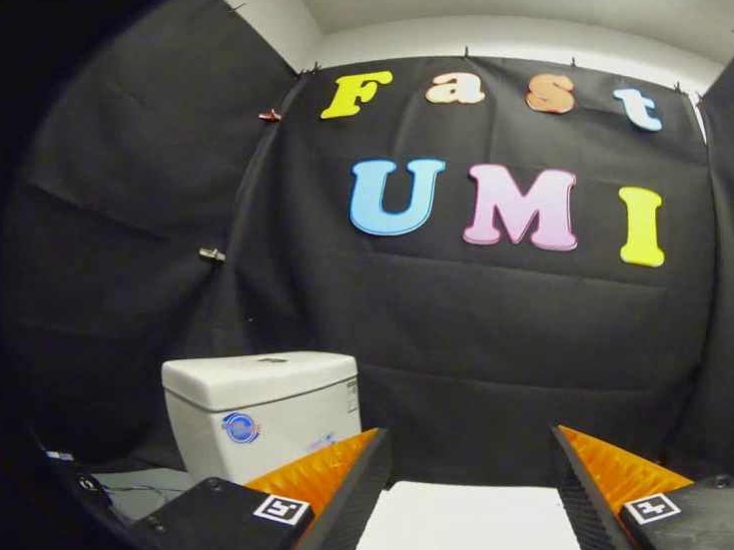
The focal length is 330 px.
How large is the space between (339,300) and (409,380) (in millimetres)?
348

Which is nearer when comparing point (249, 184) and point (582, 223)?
point (582, 223)

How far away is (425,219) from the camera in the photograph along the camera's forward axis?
98.7cm

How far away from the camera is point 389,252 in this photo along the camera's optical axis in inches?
39.29

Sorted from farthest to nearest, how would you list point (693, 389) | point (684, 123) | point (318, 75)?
1. point (318, 75)
2. point (684, 123)
3. point (693, 389)

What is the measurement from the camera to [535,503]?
0.393 meters

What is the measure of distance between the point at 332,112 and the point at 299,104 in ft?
0.764

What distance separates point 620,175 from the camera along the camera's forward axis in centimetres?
82.4

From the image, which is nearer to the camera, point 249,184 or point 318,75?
point 249,184

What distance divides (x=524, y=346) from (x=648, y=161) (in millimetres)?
924

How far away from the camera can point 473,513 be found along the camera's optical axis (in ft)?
1.298

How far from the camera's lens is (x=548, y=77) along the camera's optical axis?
0.990 meters

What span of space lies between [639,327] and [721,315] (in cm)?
34.3

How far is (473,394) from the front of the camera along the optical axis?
0.846 meters

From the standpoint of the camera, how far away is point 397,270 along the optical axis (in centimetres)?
97.6

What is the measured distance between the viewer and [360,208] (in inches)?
41.81

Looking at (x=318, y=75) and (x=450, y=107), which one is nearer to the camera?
(x=450, y=107)

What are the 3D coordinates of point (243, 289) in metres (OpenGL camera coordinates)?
(-0.465, -0.053, -1.151)

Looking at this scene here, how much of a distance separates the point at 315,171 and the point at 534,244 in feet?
2.714

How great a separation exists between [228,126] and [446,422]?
146.6 centimetres

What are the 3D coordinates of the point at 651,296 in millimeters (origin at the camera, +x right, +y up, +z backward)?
(857, -66, -721)

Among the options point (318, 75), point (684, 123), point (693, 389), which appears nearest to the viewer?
point (693, 389)

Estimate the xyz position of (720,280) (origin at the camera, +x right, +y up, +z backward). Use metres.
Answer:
(1.145, 0.005, -0.605)
